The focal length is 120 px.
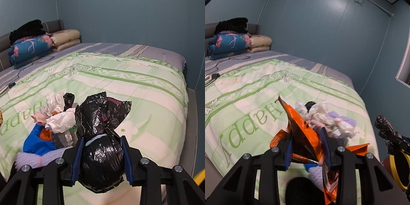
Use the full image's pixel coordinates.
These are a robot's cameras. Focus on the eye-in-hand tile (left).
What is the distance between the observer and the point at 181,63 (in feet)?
3.019

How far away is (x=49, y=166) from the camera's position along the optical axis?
67 millimetres

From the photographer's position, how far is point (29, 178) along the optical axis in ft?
0.165

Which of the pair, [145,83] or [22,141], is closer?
[22,141]

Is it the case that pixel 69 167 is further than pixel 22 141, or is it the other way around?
pixel 22 141

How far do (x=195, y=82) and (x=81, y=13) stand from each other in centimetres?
218.7

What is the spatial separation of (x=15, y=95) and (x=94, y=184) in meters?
0.676

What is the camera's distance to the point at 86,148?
102 millimetres

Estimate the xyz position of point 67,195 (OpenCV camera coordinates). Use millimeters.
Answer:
(-68, 176, 162)

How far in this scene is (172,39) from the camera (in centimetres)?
115.4

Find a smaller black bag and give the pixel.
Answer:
(69, 100)

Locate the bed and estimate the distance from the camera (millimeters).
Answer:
(140,92), 404 millimeters

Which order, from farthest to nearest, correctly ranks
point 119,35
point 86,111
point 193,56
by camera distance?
1. point 119,35
2. point 193,56
3. point 86,111

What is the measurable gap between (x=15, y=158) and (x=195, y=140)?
115.8 cm

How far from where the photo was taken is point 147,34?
1321mm

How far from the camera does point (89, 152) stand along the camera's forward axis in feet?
0.318

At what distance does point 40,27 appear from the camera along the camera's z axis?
1299 mm

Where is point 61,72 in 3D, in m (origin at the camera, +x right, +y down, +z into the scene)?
(-0.261, -0.194, 0.692)

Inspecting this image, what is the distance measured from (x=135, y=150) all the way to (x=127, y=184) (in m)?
0.136

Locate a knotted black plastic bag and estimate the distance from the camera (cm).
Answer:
(100, 149), 9.6 cm
